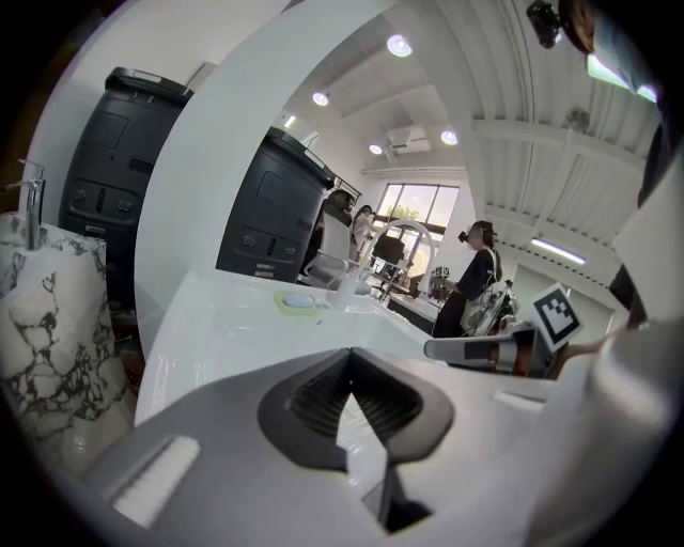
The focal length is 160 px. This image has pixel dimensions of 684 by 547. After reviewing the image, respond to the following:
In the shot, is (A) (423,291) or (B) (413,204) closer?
(A) (423,291)

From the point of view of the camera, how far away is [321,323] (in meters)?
0.458

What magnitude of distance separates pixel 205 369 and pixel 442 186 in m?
6.809

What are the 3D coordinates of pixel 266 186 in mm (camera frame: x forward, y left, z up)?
(594, 328, 364)

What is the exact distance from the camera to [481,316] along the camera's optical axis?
75.7 centimetres

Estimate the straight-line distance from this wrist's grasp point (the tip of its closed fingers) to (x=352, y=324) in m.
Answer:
0.460

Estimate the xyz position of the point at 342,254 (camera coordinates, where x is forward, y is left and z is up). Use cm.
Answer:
(151.7, 1.9, 16.9)

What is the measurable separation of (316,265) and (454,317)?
1049 millimetres

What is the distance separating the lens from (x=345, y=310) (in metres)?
0.532

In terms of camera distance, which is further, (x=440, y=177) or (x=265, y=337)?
(x=440, y=177)

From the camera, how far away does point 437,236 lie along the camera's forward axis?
4934 millimetres

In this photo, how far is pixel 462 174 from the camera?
418.9 centimetres

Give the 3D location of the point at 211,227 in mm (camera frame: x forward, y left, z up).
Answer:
(307, 312, 107)

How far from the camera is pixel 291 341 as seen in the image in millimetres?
388

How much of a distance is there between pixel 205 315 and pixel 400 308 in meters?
1.243

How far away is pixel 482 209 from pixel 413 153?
3.973 metres

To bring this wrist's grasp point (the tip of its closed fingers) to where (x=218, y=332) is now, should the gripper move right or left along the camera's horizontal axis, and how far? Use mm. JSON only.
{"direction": "left", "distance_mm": 252}

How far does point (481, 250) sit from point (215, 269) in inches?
55.05

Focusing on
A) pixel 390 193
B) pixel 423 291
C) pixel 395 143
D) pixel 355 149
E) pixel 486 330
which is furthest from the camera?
pixel 390 193

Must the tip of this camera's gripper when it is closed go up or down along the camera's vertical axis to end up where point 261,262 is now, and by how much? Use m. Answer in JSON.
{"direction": "up", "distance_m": 0.102}

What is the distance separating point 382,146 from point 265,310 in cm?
672.1

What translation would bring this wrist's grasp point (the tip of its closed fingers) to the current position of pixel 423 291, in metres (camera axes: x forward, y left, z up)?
(0.315, -0.214, 0.001)

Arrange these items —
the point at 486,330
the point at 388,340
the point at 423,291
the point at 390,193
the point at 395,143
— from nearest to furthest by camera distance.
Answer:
the point at 423,291 < the point at 388,340 < the point at 486,330 < the point at 395,143 < the point at 390,193

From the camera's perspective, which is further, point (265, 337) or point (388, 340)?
point (388, 340)

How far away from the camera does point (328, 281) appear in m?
1.142

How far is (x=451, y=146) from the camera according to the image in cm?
391.1

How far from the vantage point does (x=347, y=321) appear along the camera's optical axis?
1.759 feet
